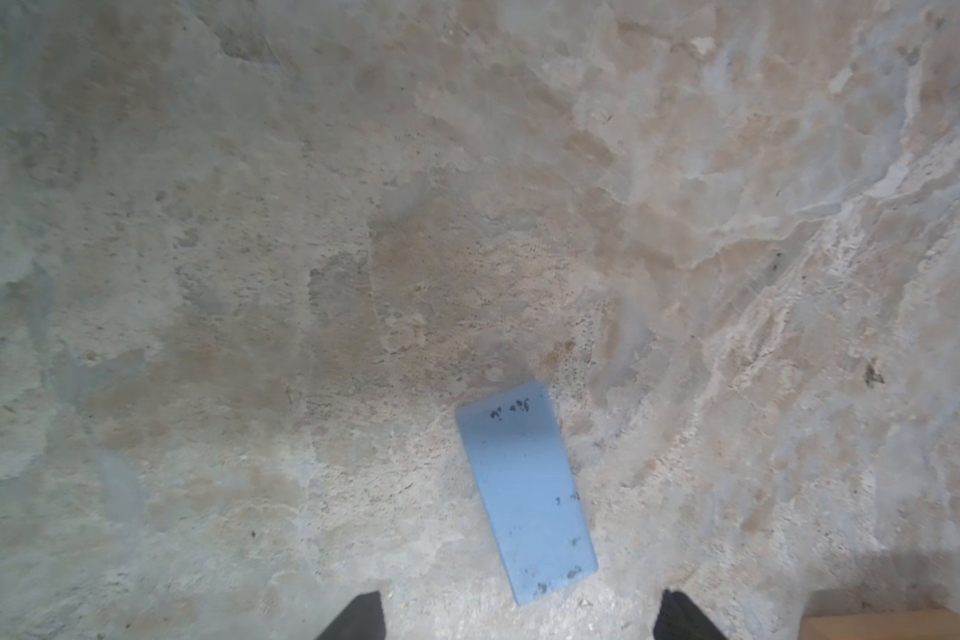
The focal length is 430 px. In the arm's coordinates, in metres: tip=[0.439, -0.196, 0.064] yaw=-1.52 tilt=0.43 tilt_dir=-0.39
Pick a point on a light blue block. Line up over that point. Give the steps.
Light blue block: pixel (528, 491)
Spot straight below the gripper: (491, 534)
Offset right in the image: about 0.012 m
Offset up in the image: about 0.012 m
Image right, in the arm's axes = (cos(yaw), sin(yaw)) = (cos(-1.52), sin(-1.52)) = (0.051, -0.999)
Image up, in the arm's axes = (-sin(yaw), cos(yaw)) = (0.999, 0.051)
Move = offset right * image right + offset up * image up = 0.012 * (0.051, -0.999) + 0.012 * (0.999, 0.051) = (0.013, -0.011) m
New position = tip + move = (0.439, -0.196) + (0.013, -0.011) = (0.452, -0.207) m
Length of the move = sqrt(0.013^2 + (-0.011)^2) = 0.017 m
Lined up already (within 0.02 m)? 0.017 < 0.02, so yes
